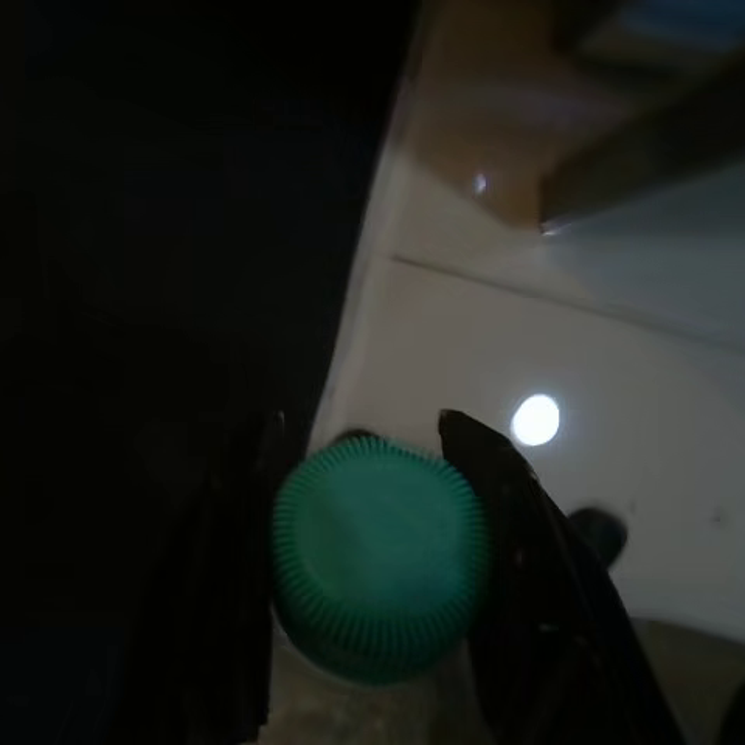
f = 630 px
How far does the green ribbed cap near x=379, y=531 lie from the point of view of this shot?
8.1 centimeters
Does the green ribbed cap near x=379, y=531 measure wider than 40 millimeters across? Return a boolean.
false
